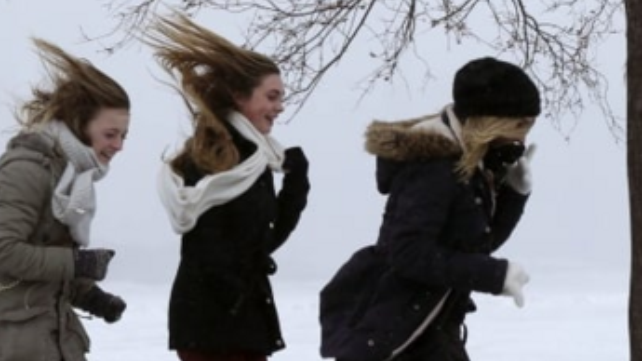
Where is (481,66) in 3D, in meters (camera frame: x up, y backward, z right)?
(0.42, -12.49, 0.58)

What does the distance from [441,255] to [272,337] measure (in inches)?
44.0

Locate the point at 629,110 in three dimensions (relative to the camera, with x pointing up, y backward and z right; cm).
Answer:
(38, -1874, 168)

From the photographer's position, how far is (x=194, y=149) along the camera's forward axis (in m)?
12.9

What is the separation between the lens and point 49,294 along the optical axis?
42.2 feet

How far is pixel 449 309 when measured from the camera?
40.4ft

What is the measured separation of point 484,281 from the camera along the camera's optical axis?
11757 mm

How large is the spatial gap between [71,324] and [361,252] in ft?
3.98

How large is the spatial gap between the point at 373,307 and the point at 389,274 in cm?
14

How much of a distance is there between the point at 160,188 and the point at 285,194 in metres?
0.50

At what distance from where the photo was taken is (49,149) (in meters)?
12.9

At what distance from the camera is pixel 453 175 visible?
1217 cm

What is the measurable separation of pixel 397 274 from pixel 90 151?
4.96 ft

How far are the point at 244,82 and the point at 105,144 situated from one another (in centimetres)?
59

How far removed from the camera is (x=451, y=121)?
40.9ft

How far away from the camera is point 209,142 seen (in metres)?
12.9

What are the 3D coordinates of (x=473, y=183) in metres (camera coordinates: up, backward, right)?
(-0.01, -12.40, 0.55)

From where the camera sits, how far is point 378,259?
12385mm
